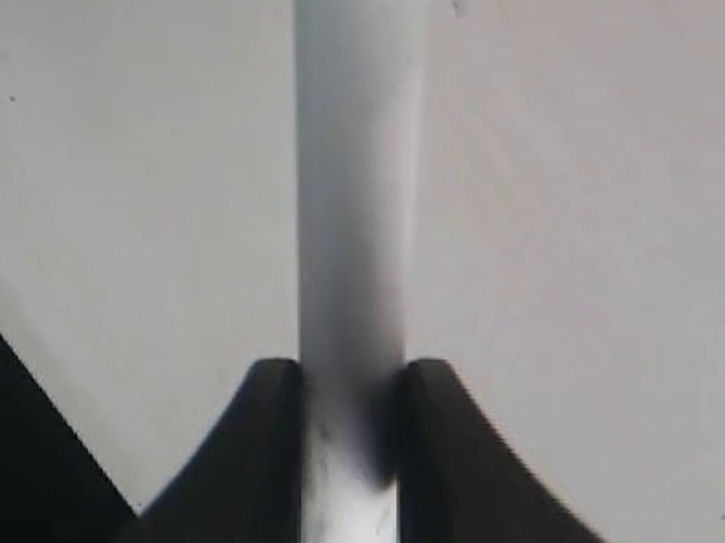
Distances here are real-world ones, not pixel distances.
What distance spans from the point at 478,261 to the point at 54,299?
0.14m

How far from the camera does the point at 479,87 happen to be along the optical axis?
0.724 feet

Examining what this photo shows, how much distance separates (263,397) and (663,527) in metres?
0.17

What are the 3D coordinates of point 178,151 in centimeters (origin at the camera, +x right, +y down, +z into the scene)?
(-5.2, -3.4, 25.5)

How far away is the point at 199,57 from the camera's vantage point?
24.4 cm

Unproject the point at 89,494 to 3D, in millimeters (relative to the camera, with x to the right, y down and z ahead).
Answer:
(-91, 73, 309)

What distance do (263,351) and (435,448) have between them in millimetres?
177

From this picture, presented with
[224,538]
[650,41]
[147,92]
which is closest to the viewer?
[224,538]

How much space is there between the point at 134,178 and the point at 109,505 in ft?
0.38

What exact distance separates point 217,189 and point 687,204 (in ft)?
0.41

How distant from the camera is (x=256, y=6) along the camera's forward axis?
0.766 ft

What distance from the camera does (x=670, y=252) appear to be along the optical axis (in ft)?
0.72

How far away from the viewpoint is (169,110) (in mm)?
252

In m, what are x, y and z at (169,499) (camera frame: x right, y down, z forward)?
(-0.017, 0.021, 0.085)

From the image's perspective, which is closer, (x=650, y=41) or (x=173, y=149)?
(x=650, y=41)

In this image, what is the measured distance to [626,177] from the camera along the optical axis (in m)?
0.22

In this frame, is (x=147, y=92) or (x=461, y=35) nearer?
(x=461, y=35)

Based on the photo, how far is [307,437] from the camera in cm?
11.5

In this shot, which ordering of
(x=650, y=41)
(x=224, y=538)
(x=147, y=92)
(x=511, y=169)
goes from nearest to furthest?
(x=224, y=538) < (x=650, y=41) < (x=511, y=169) < (x=147, y=92)

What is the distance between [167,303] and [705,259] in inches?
5.93

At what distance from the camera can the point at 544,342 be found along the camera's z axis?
237mm

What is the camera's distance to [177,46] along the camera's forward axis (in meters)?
0.24

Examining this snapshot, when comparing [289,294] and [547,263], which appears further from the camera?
[289,294]
